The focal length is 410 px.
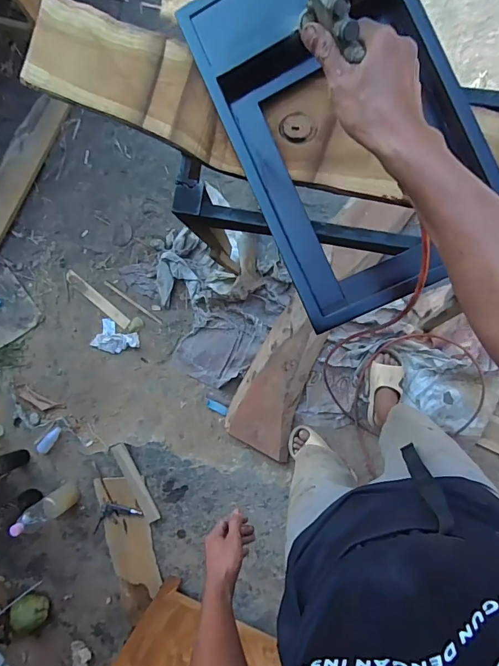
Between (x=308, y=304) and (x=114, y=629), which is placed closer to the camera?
(x=308, y=304)

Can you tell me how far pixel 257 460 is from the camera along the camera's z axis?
1348 millimetres

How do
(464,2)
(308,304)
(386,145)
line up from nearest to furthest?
(386,145)
(308,304)
(464,2)

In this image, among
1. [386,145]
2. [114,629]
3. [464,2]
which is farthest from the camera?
[114,629]

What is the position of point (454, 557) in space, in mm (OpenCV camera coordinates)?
(161, 177, 317)

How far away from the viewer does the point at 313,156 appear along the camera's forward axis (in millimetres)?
616

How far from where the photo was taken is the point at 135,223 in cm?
146.3

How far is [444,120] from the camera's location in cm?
56.4

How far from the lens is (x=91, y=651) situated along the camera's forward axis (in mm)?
1390

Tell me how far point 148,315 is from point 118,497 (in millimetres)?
630

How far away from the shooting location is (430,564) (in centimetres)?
32.6

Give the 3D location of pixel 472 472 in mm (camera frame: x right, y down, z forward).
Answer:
(330, 206, 595)

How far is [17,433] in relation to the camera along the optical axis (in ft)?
4.725

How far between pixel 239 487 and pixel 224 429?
19.1cm

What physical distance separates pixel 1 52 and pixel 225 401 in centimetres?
152.3

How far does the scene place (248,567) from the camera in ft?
4.267

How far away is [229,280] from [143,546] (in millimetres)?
937

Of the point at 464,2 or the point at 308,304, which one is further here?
the point at 464,2

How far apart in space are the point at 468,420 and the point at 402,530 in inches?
38.30

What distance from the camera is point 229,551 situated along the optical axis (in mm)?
653

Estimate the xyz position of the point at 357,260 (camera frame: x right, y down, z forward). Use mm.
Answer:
(334, -224, 1251)

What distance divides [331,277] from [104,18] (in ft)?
1.840
